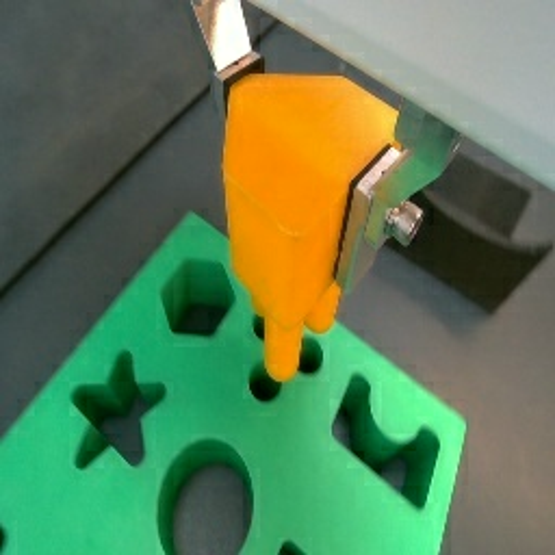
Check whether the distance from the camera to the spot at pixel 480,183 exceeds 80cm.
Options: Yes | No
No
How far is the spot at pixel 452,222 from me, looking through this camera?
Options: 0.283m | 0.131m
0.283m
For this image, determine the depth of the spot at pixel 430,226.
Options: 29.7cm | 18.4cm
29.7cm
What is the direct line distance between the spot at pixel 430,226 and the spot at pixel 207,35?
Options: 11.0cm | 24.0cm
24.0cm
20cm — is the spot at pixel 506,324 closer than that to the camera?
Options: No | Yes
No
